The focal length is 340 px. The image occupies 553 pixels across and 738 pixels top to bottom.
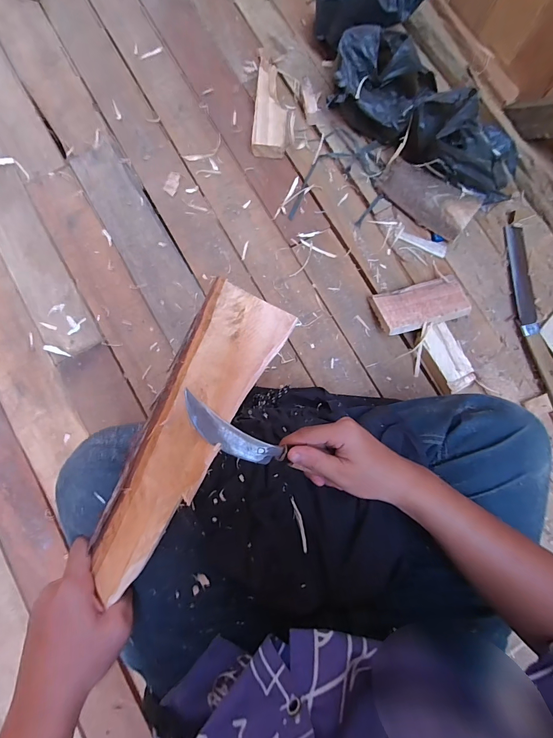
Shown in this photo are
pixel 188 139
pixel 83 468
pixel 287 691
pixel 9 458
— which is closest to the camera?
pixel 287 691

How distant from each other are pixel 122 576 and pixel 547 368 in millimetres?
677

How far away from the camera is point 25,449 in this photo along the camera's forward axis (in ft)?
1.851

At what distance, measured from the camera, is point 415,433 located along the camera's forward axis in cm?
40.5

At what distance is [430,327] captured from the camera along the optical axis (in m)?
0.559

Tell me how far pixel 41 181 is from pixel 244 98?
1.344ft

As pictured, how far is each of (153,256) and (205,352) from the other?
38.0cm

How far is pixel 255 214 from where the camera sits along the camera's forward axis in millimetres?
630

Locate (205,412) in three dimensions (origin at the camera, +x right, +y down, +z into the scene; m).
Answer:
(-0.062, 0.038, 0.299)

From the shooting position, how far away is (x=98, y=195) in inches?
24.80

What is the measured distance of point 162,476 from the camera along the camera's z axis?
0.311 metres

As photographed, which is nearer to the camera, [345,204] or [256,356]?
[256,356]

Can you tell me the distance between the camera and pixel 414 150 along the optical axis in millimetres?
603

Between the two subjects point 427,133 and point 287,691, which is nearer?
point 287,691

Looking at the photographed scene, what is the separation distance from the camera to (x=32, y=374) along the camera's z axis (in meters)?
0.581

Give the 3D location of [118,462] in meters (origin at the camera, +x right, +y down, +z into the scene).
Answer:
(-0.155, 0.091, 0.337)

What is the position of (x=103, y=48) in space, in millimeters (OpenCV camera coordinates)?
(-338, -627, 672)

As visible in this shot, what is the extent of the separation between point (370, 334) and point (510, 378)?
0.818 feet

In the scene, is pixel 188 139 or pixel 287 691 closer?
pixel 287 691

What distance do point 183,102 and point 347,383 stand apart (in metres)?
0.617

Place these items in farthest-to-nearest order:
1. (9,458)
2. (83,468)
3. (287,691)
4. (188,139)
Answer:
1. (188,139)
2. (9,458)
3. (83,468)
4. (287,691)

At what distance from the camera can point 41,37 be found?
671 mm

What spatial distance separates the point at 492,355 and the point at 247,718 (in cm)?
59.1
